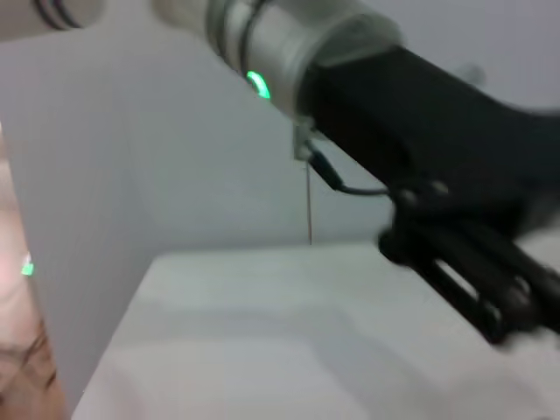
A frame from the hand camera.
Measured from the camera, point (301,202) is 27.4 in away.
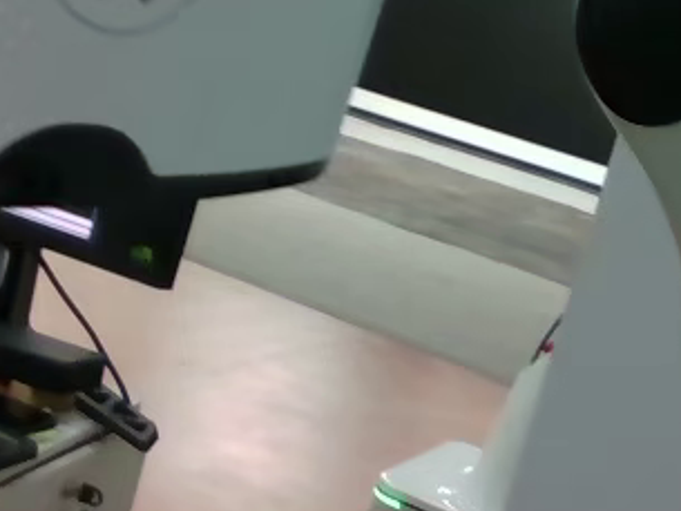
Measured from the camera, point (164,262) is 43.3 in away.
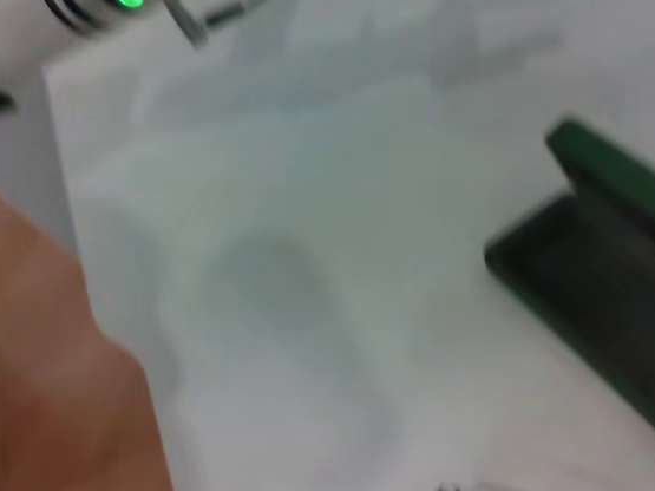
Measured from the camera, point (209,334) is 17.4 in away.
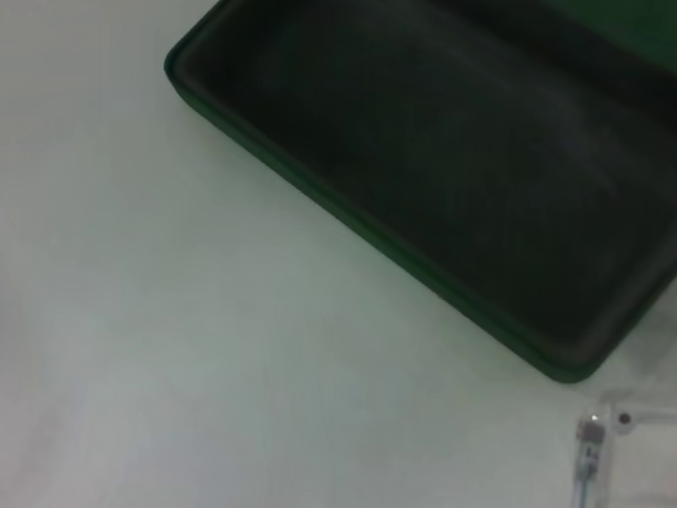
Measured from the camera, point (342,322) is 10.1 in away.
